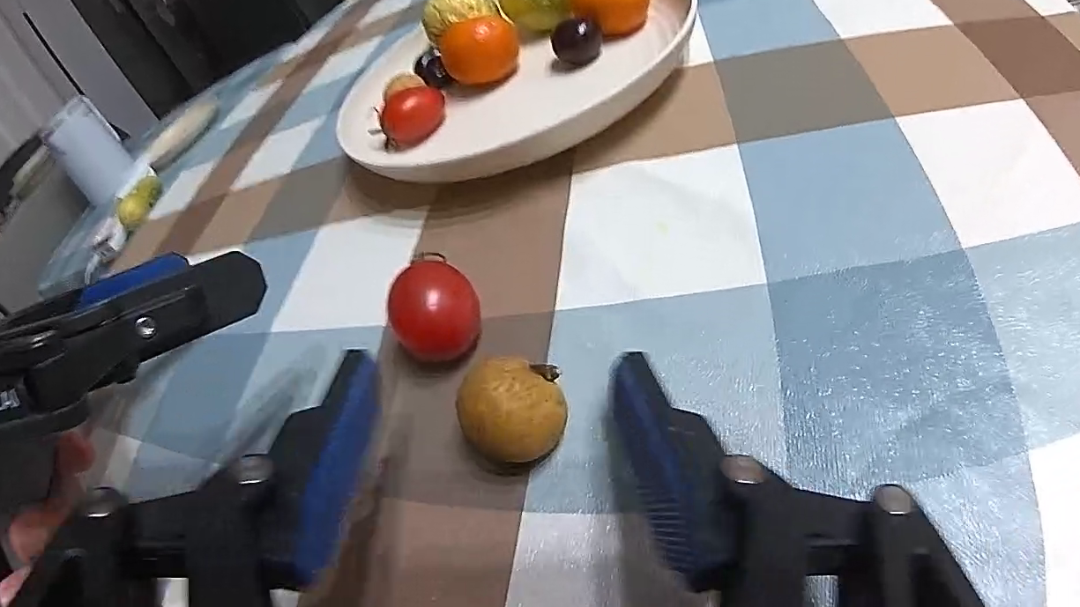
Input: Judging by the image, how wide do you think the red tomato at (435, 314) is (inches)? Answer in a sentence.
Output: That'd be about 1.2 inches.
Input: Do you know how wide the brown round fruit at (509, 396) is (inches)? Answer in a sentence.
Output: It measures about 1.1 inches.
Input: the brown round fruit at (509, 396) vs the red tomato at (435, 314), which is further away
Answer in a sentence.
Output: The red tomato is further.
Input: Please tell me the depth of the white container at (93, 154) as seen from the camera. [inches] Answer in a sentence.
Output: It's about 36.6 inches away.
